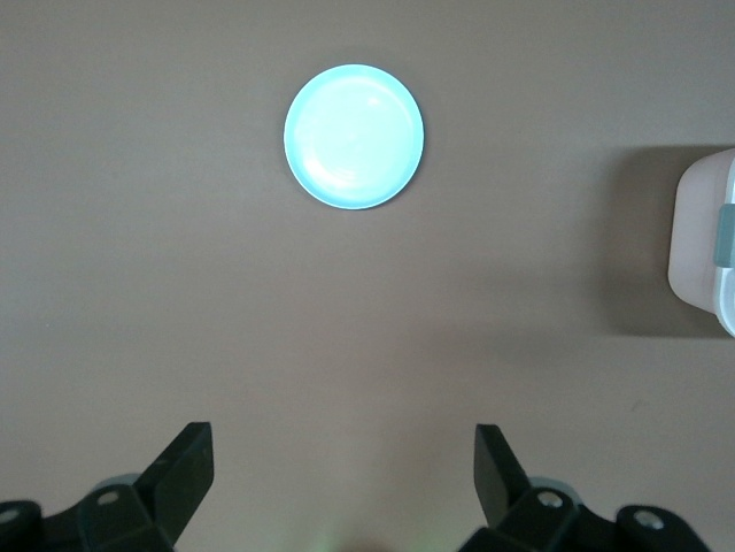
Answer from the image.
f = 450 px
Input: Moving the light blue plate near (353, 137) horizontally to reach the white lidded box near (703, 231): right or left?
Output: right
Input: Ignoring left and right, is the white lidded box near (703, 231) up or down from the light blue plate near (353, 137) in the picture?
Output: down
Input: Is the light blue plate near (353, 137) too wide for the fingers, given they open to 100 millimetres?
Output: Yes
